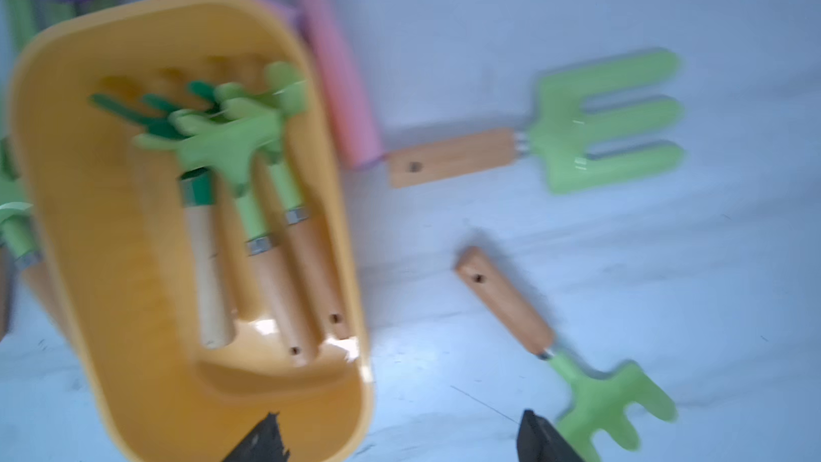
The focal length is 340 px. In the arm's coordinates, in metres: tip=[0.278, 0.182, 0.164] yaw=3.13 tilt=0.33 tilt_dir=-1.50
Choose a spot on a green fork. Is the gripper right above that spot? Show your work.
Green fork: pixel (608, 123)
Where the gripper would land: (414, 288)
Gap right in the image ≈ 0.124 m
Gap up in the image ≈ 0.104 m
Image right, in the arm's axes = (cos(yaw), sin(yaw)) = (cos(3.13), sin(3.13)) = (-1.000, 0.012)
Image up, in the arm's axes = (-sin(yaw), cos(yaw)) = (-0.012, -1.000)
Move = gap right × image right + gap up × image up = 0.124 × (-1.000, 0.012) + 0.104 × (-0.012, -1.000) = (-0.125, -0.103) m
New position = tip + move = (0.278, 0.182) + (-0.125, -0.103) = (0.153, 0.079) m
Length of the move = √((-0.125)² + (-0.103)²) = 0.162 m
Lined up (within 0.02 m)? 0.162 ≥ 0.02, so no
